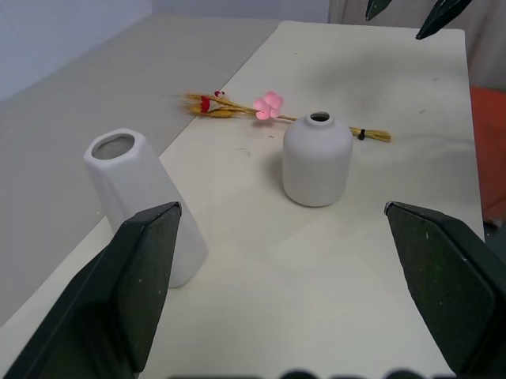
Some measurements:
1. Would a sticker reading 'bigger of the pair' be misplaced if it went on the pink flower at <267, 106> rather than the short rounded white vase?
yes
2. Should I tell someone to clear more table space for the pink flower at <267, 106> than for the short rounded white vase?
no
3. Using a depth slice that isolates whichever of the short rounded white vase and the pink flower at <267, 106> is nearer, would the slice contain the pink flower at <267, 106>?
no
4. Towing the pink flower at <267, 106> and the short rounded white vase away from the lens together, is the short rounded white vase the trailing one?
yes
